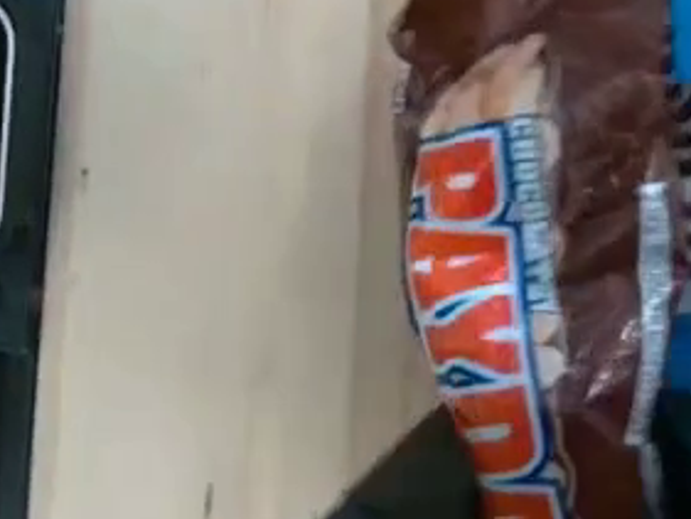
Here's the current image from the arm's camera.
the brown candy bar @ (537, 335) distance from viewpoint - 7.4 centimeters
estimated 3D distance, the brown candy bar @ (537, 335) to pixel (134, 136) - 9.2 centimeters
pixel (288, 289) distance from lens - 12.8 centimeters
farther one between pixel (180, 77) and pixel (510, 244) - Pixel (180, 77)
